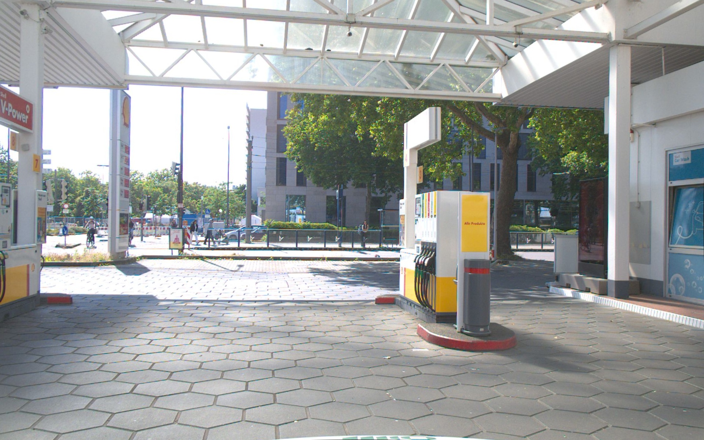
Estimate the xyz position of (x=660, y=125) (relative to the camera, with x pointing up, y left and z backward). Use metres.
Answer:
(1.74, -6.11, -11.94)

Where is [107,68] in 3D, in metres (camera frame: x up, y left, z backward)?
(3.35, 5.93, -14.06)

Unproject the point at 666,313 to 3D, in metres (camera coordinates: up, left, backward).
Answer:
(-1.55, -5.18, -9.92)

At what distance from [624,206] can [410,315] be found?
5.12m

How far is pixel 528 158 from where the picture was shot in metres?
77.7

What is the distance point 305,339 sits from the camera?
25.9 ft

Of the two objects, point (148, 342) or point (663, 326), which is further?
point (663, 326)

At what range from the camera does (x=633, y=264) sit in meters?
12.8

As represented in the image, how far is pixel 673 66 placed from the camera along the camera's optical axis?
13462 mm

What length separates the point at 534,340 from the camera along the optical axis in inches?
308

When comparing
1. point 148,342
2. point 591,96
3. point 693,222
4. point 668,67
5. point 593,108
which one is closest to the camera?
point 148,342

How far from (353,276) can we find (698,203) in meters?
9.84

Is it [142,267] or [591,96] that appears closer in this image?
[591,96]

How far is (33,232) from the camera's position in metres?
10.00

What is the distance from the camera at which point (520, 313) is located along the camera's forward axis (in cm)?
1024

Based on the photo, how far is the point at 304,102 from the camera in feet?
89.2

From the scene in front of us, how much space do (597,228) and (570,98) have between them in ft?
17.2

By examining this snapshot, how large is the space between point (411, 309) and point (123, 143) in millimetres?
15824

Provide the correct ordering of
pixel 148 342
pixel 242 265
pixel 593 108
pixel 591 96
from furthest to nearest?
pixel 242 265
pixel 593 108
pixel 591 96
pixel 148 342

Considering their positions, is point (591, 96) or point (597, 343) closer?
point (597, 343)

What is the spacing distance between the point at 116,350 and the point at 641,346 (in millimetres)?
6379

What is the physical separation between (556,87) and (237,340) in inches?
449

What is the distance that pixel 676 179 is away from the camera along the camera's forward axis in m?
11.5
